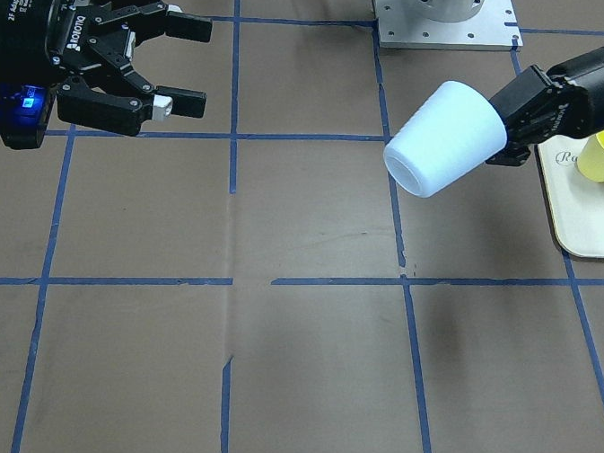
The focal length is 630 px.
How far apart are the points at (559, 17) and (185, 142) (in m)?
0.718
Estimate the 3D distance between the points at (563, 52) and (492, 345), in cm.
55.8
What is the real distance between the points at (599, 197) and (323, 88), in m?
0.454
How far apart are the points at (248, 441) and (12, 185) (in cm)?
49.2
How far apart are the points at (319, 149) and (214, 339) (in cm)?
33.1
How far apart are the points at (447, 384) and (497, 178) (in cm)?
32.8
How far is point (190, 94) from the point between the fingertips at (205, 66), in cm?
4.9
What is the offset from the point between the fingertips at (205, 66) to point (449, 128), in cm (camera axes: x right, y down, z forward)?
20.1, 4.9, 1.7
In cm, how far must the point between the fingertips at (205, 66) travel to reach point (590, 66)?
34.7
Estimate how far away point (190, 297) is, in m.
0.837
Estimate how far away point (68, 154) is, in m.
0.943
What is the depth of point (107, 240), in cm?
87.5
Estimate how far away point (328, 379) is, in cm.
79.4
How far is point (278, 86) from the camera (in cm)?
102.7
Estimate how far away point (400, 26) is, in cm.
108.7
